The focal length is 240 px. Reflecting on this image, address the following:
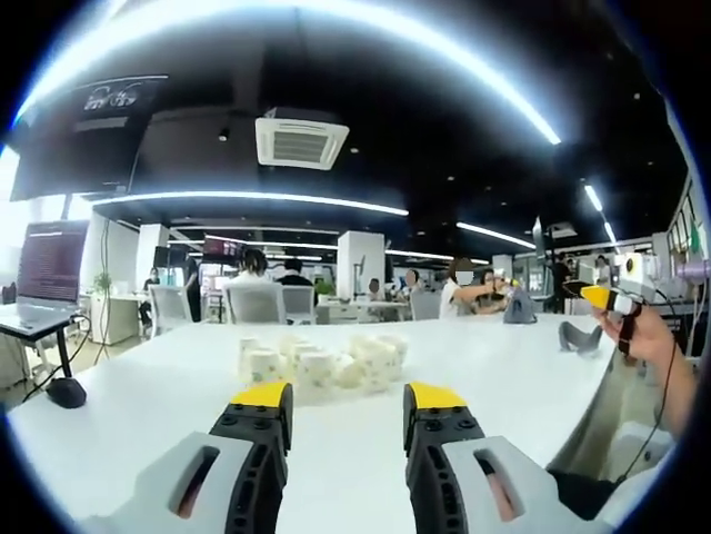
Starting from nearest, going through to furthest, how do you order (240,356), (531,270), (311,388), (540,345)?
1. (311,388)
2. (240,356)
3. (540,345)
4. (531,270)

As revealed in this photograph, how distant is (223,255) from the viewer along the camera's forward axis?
2618 millimetres

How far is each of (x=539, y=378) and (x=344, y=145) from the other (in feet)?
9.506

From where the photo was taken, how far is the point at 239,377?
418 millimetres

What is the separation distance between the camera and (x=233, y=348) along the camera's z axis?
0.636m

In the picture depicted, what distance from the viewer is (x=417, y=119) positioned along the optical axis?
199.1cm

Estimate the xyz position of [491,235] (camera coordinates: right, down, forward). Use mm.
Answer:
(3059, -962, 4515)

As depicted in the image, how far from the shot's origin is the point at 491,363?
50.6 cm

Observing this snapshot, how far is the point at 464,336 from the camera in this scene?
0.878 metres

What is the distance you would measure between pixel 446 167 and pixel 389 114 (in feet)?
4.029

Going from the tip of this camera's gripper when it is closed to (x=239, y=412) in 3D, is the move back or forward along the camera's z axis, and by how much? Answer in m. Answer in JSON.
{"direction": "back", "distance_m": 0.050}

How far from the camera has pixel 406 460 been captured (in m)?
0.197

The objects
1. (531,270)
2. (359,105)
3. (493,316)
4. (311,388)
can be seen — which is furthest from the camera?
(531,270)

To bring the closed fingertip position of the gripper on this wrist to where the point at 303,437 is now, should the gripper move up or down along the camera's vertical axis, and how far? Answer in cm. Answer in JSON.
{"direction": "down", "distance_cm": 14.8}

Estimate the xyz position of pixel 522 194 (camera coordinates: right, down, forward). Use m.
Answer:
(2.841, -1.419, 3.013)

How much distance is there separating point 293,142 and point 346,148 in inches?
28.17

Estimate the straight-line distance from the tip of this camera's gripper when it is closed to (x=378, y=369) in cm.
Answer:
29.2

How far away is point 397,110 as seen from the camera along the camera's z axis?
1.903 m

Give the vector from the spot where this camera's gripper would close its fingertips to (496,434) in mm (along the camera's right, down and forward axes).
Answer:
(188, 151, 89)

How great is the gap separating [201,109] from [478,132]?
3103 millimetres

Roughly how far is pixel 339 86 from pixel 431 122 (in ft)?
3.412

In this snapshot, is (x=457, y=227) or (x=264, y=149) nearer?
(x=264, y=149)

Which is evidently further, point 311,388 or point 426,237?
point 426,237

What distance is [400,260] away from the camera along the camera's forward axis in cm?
523.9

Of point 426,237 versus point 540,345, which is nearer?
point 540,345

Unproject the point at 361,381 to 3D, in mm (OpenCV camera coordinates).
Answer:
(15, 190, 410)

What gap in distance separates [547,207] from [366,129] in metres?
3.682
